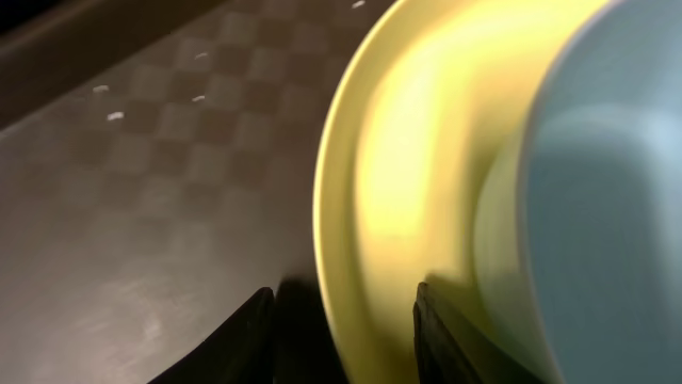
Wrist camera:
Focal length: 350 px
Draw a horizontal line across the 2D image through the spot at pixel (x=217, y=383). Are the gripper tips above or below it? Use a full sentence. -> In the 2D image, the gripper tips are above the spot at pixel (x=217, y=383).
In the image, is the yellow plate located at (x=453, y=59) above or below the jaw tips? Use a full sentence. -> In the image, the yellow plate located at (x=453, y=59) is above the jaw tips.
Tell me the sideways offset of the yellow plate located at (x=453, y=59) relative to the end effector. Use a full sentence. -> For the fingers to line up with the yellow plate, the hand should shift 3.6 centimetres right.
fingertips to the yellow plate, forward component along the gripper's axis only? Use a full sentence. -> The approach depth from the fingertips to the yellow plate is about 4.5 centimetres.
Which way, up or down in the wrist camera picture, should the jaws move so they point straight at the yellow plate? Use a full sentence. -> Pointing the TCP at the yellow plate means moving it in the image up.
